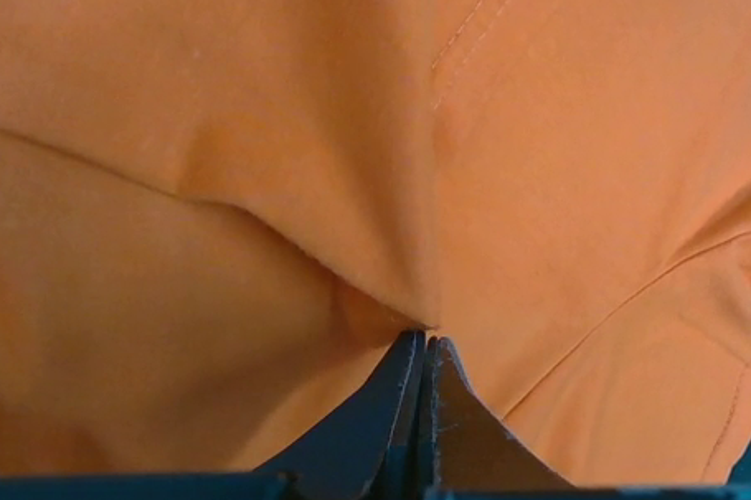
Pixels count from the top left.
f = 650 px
How much further along its pointing direction must the tool tip go to reach the level of the orange cloth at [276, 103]? Roughly is fine. 3 cm.
how much to nudge the hand left or right for the orange cloth
Roughly is fine. Left 3 cm.
